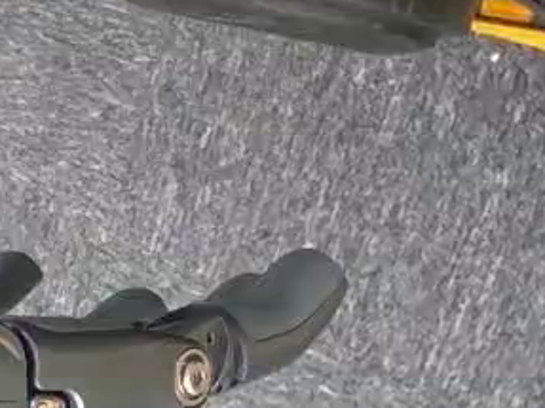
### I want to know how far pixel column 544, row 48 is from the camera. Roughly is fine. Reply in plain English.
Its depth is about 70 cm.

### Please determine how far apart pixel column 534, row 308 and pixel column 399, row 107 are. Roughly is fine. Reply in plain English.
Straight line: 20 cm.

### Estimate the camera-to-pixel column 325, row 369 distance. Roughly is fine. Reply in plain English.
81 cm.

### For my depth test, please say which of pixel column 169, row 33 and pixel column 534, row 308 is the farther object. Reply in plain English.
Pixel column 169, row 33.

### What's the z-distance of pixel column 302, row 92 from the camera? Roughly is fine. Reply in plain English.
About 79 cm from the camera.

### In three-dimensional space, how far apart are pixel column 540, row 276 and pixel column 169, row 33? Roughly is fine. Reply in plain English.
approx 41 cm

